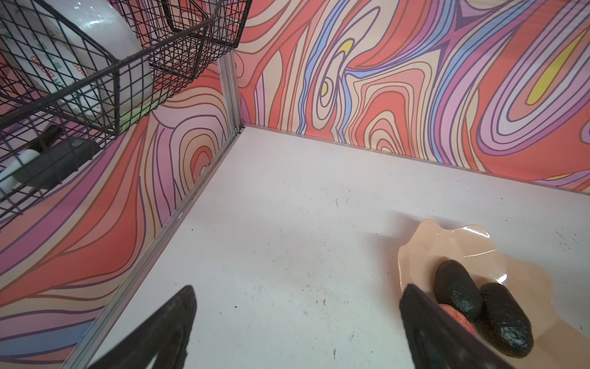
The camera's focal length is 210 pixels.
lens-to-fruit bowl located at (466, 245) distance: 383 mm
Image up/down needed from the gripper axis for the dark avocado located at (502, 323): Down
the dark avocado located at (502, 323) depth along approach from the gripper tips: 113 mm
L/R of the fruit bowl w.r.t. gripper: Right
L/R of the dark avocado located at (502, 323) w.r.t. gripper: Right
